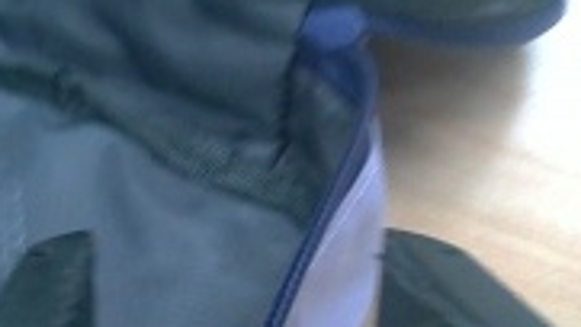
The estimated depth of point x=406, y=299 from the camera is 0.09 meters.
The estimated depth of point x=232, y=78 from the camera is 0.17 meters.
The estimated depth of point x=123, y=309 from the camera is 0.14 meters.
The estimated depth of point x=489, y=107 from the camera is 0.20 meters.
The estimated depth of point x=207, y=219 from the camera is 0.16 meters.
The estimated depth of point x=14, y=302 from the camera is 0.08 meters.
